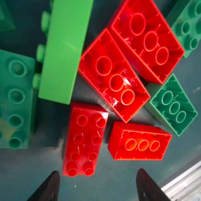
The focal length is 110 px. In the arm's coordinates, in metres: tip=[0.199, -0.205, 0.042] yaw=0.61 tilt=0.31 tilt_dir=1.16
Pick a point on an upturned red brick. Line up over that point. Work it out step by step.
Upturned red brick: at (140, 140)
Going straight down, the gripper lands at: (92, 161)
Error right in the image ≈ 0.051 m
Error up in the image ≈ 0.011 m
Image right, in the arm's axes = (cos(yaw), sin(yaw)) = (cos(0.61), sin(0.61)) = (0.820, 0.573)
Image up, in the arm's axes = (-sin(yaw), cos(yaw)) = (-0.573, 0.820)
Move = error right × image right + error up × image up = 0.051 × (0.820, 0.573) + 0.011 × (-0.573, 0.820) = (0.036, 0.038) m
New position = tip + move = (0.199, -0.205) + (0.036, 0.038) = (0.235, -0.167) m
Length of the move = √(0.036² + 0.038²) = 0.052 m
Already lined up (within 0.02 m)? 0.052 ≥ 0.02, so no
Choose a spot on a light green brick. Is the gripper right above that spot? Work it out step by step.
Light green brick: at (63, 52)
Going straight down, the gripper lands at: (92, 161)
Error right in the image ≈ -0.019 m
Error up in the image ≈ 0.085 m
Image right, in the arm's axes = (cos(yaw), sin(yaw)) = (cos(0.61), sin(0.61)) = (0.820, 0.573)
Image up, in the arm's axes = (-sin(yaw), cos(yaw)) = (-0.573, 0.820)
Move = error right × image right + error up × image up = -0.019 × (0.820, 0.573) + 0.085 × (-0.573, 0.820) = (-0.064, 0.059) m
New position = tip + move = (0.199, -0.205) + (-0.064, 0.059) = (0.135, -0.146) m
Length of the move = √((-0.064)² + 0.059²) = 0.087 m
Lined up (within 0.02 m)? 0.087 ≥ 0.02, so no
